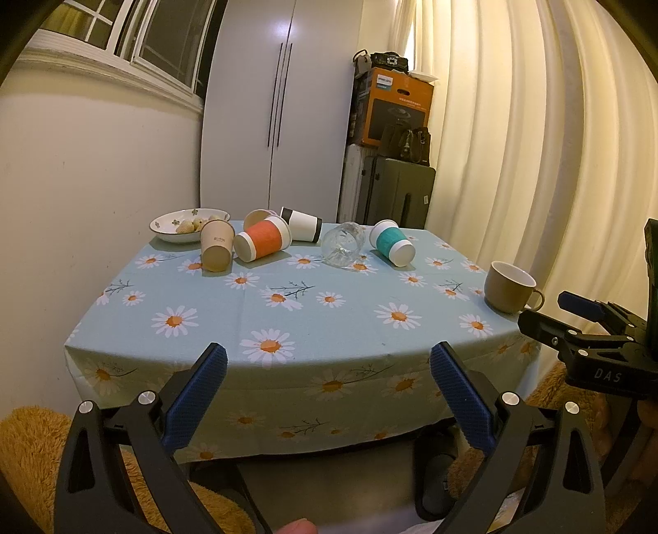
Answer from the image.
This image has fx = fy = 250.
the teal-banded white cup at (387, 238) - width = 0.060 metres.
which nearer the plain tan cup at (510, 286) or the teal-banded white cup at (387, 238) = The plain tan cup.
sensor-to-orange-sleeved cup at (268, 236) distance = 0.440 metres.
